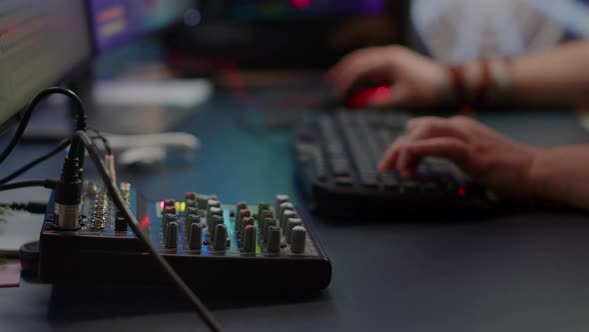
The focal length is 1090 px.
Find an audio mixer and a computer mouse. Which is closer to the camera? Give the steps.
Audio mixer: at (188, 244), depth ≈ 82.2 cm
Computer mouse: at (360, 94), depth ≈ 137.2 cm
Depths: 82.2 < 137.2
Answer: audio mixer
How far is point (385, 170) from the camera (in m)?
1.008
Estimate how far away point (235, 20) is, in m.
1.514
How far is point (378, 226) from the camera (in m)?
0.953
